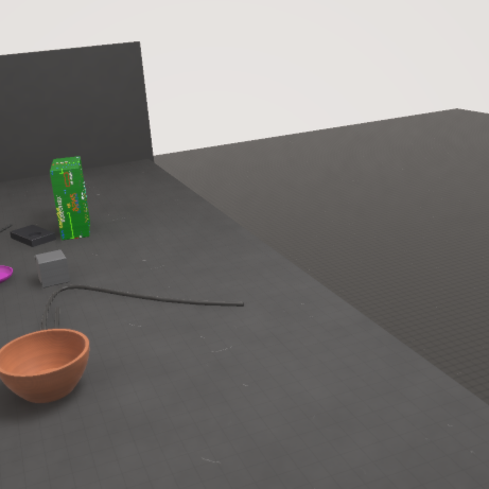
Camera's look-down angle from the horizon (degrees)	20 degrees
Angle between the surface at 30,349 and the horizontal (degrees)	71 degrees
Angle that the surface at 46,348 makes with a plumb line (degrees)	22 degrees
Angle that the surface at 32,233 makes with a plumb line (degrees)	88 degrees
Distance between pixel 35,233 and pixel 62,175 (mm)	114 millimetres
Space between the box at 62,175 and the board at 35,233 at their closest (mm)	9 millimetres
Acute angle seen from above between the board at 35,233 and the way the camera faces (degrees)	44 degrees
